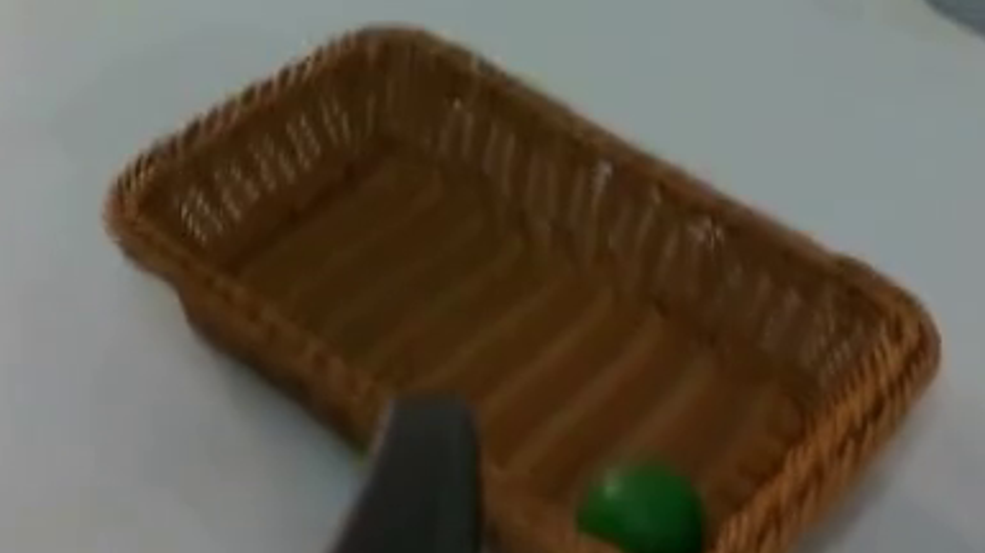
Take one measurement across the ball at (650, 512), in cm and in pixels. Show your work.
Actual span ≈ 3.9 cm
Endpoints: (597, 483), (704, 543)
Span in the image = sqrt((704 - 597)^2 + (543 - 483)^2) = 123 px
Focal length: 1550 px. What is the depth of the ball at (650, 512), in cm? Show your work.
Depth = focal length * actual span / span in the image = 1550 * 3.9 / 123 = 49.1 cm
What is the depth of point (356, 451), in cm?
60.0
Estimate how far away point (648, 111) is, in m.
0.781
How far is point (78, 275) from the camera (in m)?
0.678
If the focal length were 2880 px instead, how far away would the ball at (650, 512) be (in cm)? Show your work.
Depth = focal length * actual span / span in the image = 2880 * 3.9 / 123 = 91.3 cm
